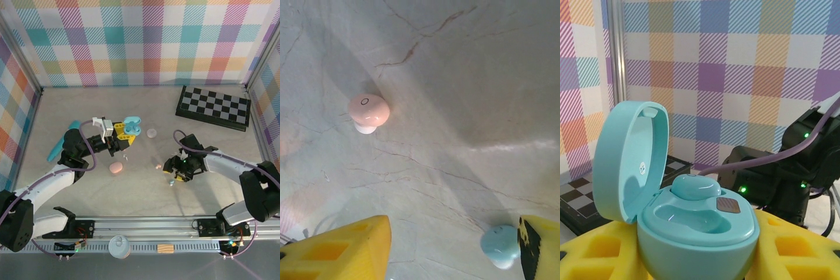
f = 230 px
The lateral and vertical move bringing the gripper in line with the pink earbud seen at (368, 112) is 4.0 cm to the left and 3.7 cm up.
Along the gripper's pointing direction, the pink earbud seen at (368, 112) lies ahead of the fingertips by 3.5 cm.
